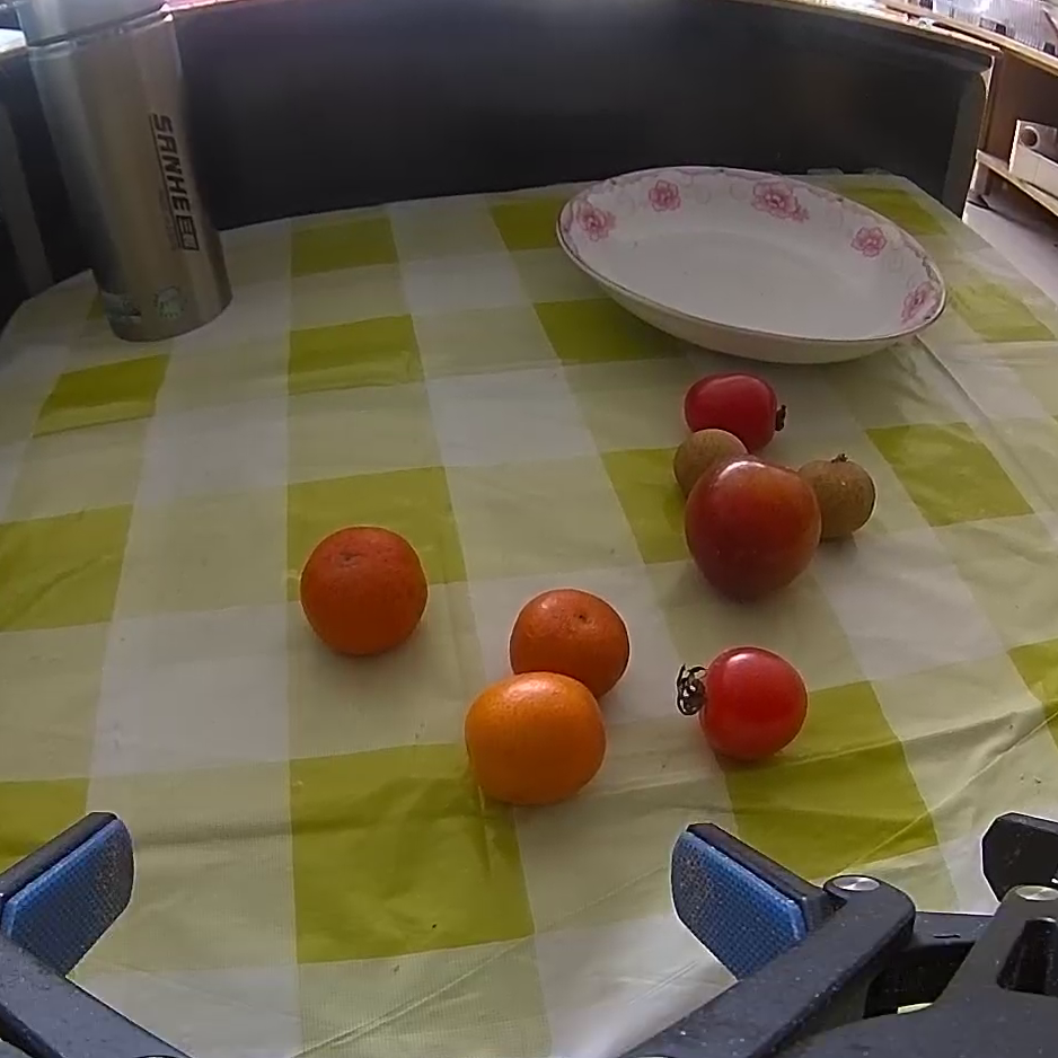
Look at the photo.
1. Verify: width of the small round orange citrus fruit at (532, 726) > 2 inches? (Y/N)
N.
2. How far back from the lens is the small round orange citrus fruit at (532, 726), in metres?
0.189
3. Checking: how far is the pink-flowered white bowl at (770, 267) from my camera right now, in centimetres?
35.6
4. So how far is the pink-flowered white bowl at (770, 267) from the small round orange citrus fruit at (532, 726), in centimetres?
30.0
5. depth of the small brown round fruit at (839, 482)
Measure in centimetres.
23.8
